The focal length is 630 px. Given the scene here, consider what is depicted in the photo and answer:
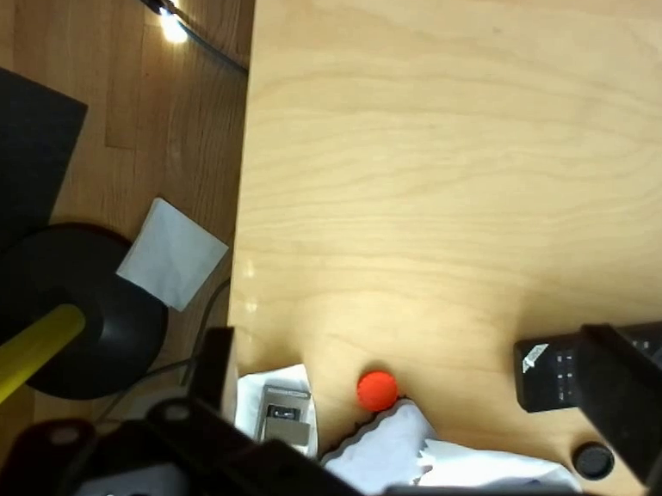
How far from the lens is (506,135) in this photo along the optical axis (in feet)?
1.551

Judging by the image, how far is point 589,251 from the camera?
1.610 ft

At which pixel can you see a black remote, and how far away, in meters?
[545,375], 0.476 meters

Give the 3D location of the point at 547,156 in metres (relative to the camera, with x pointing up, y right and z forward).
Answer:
(0.066, 0.158, 0.477)

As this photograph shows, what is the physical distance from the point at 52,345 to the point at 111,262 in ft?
0.678

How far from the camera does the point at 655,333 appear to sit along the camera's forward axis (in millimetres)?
491

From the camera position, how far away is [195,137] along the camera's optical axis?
1171 mm

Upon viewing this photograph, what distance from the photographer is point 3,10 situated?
110.8 centimetres

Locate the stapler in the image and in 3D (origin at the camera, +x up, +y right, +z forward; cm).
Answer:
(283, 414), at (-12.7, -3.6, 47.4)

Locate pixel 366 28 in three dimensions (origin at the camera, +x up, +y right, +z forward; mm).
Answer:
(154, 24, 452)

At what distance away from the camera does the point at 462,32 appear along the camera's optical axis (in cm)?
45.9

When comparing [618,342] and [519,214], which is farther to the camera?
[519,214]

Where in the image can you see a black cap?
[594, 461]

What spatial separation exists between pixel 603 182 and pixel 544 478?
23.4cm

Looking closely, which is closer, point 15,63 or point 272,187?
point 272,187

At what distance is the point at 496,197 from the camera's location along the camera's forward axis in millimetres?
479

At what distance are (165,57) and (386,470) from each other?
90.6cm

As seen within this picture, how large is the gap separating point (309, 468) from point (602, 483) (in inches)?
20.04

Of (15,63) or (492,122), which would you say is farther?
(15,63)

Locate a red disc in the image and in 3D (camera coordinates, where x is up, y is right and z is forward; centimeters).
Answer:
(377, 389), at (-11.0, 3.5, 48.8)

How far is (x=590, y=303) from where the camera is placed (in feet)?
1.631
